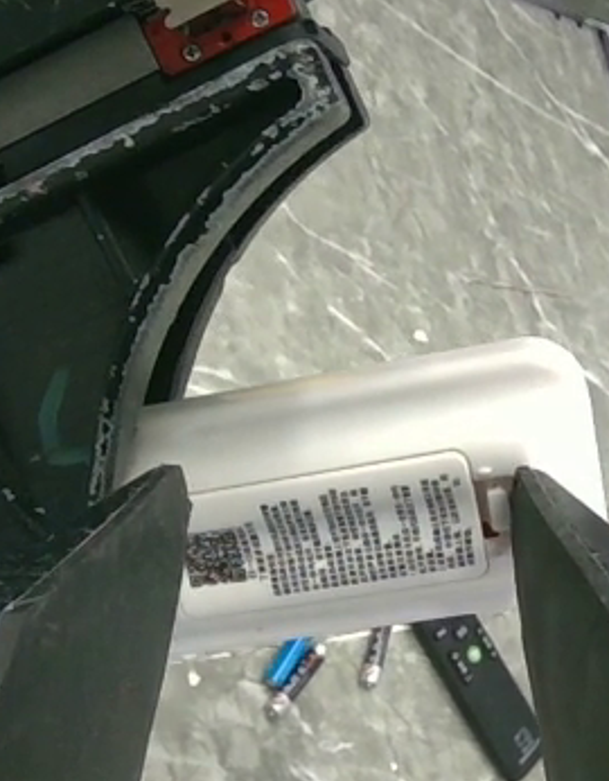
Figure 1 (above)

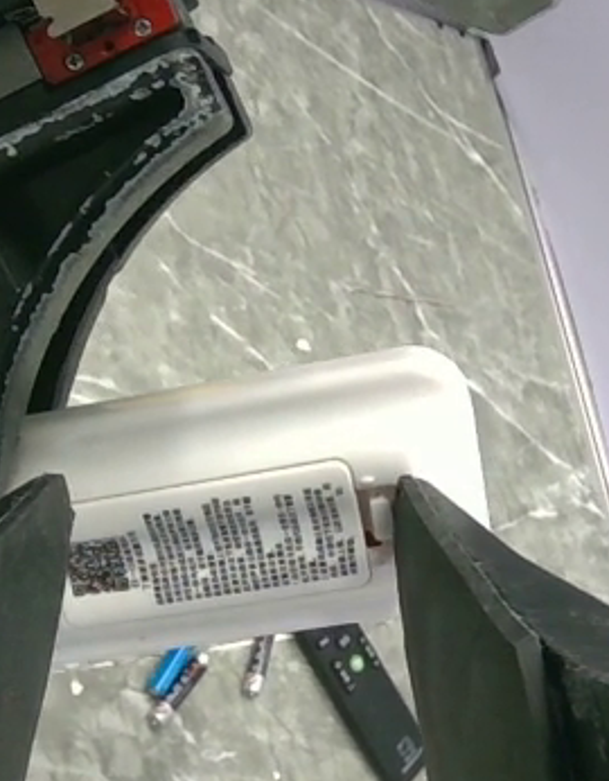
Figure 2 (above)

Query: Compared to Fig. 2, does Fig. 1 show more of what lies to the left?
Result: yes
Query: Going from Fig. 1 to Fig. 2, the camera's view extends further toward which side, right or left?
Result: right
